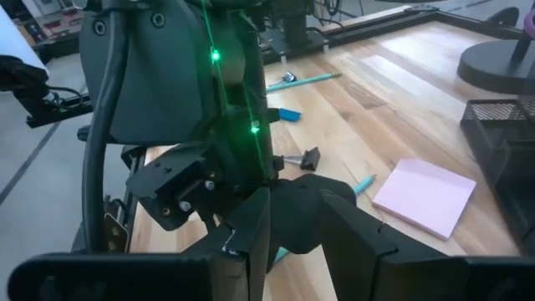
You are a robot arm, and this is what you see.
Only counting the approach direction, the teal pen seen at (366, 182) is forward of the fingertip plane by 18.8 cm.
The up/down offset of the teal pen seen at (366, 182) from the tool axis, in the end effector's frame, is 8.8 cm down.
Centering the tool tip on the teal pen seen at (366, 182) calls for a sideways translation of 10.4 cm to the right.
